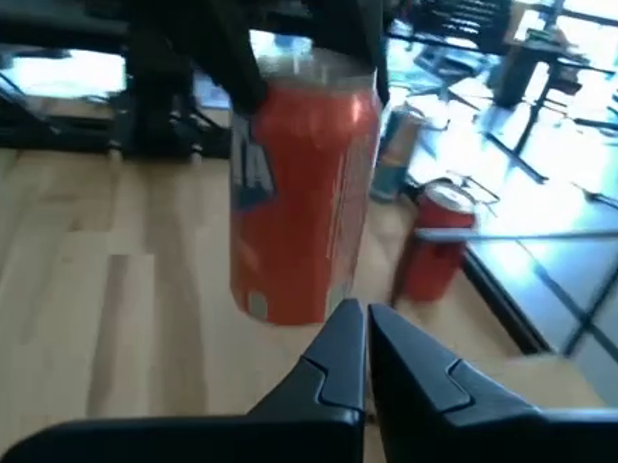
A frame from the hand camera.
[request] With focus locked on the red can @ (306, 141), does the slim blue can @ (406, 120) sit in front of the focus or behind the focus?
[reply] behind the focus
[request] When swapping the slim blue can @ (406, 120) and the red can @ (306, 141), which object travels toward the right of the frame: the red can @ (306, 141) or the slim blue can @ (406, 120)?
[reply] the red can
[request] Would shifting the red can @ (306, 141) to the right, in the camera's view, reduce its clearance from the slim blue can @ (406, 120)?
[reply] yes
